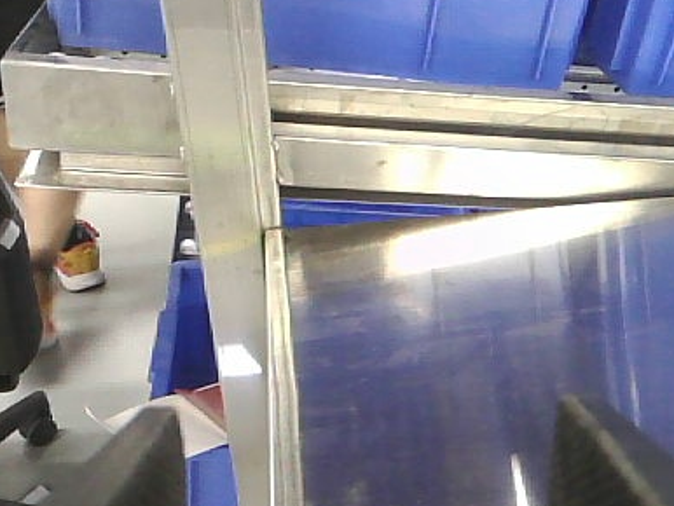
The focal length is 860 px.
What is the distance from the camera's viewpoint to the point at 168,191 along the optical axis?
2.240ft

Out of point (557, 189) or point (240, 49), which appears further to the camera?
point (557, 189)

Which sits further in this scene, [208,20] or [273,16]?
[273,16]

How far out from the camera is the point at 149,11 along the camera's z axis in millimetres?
707

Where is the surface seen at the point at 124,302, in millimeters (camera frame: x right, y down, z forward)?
(-458, 107, 1901)

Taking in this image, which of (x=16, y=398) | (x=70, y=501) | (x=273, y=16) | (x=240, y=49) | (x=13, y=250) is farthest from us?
(x=16, y=398)

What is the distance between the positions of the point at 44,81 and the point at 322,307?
0.264 m

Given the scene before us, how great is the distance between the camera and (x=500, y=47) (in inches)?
29.18

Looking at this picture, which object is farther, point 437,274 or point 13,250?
point 13,250

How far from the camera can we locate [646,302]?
1.818 ft

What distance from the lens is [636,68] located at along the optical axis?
736 mm

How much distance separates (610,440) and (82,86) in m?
0.593

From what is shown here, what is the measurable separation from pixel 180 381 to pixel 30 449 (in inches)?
25.50

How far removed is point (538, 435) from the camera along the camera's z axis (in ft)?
1.485

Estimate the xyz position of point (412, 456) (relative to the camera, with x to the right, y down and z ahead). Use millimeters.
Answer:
(40, 104, 443)

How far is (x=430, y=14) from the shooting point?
72.4 cm

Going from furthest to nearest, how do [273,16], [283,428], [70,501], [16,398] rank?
[16,398] > [273,16] > [283,428] > [70,501]

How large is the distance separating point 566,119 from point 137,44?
359 mm

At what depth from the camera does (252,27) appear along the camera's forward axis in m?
0.576

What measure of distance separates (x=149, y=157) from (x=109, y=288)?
132.6cm

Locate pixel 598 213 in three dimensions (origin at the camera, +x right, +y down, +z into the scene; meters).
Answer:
(0.203, -0.031, 0.660)

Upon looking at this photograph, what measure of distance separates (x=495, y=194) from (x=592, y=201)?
8.2 cm

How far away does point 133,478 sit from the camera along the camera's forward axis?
95 mm
